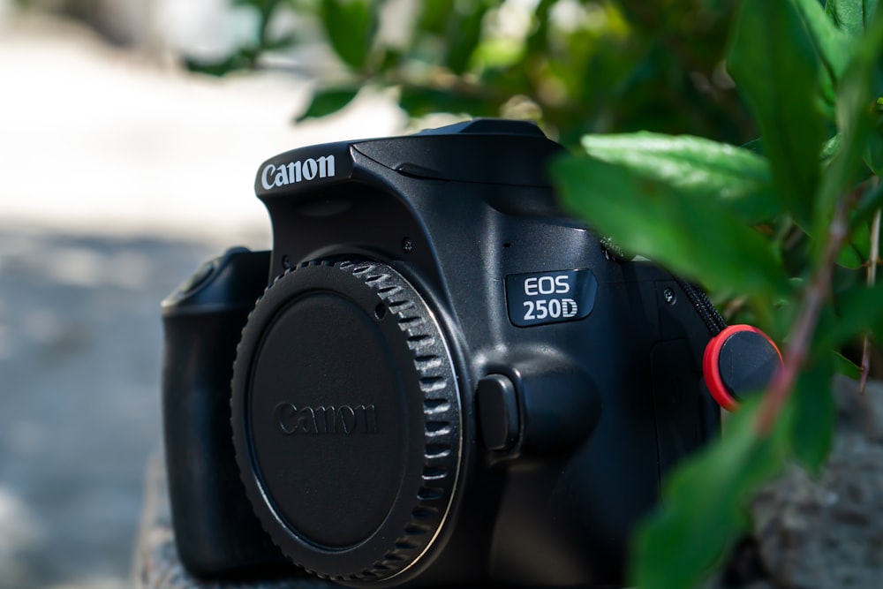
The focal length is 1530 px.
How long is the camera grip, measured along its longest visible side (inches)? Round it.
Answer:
3 inches.
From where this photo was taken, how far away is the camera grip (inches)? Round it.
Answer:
15 inches.
